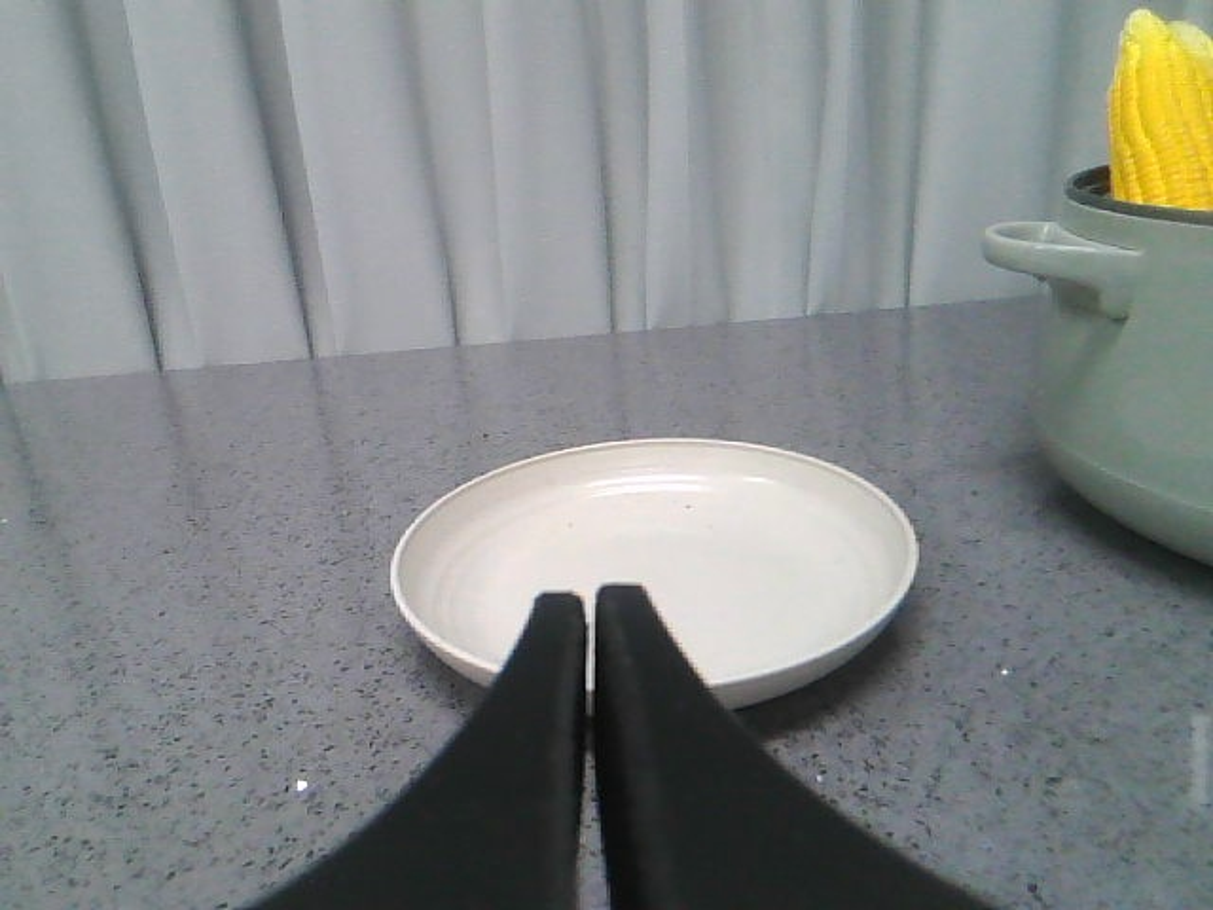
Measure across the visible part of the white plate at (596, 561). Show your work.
Physical size ≈ 19.0 cm
Opposite edges: (398, 542), (907, 591)
Apparent size = sqrt((907 - 398)^2 + (591 - 542)^2) = 511 px
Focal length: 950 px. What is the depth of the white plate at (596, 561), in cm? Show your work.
Distance from the camera = focal length * physical size / apparent size = 950 * 19.0 / 511 = 35.3 cm
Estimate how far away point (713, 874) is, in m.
0.06
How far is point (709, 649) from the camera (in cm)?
32.9
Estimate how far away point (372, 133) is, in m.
0.72
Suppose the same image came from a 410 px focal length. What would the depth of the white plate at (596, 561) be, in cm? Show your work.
Distance from the camera = focal length * physical size / apparent size = 410 * 19.0 / 511 = 15.2 cm
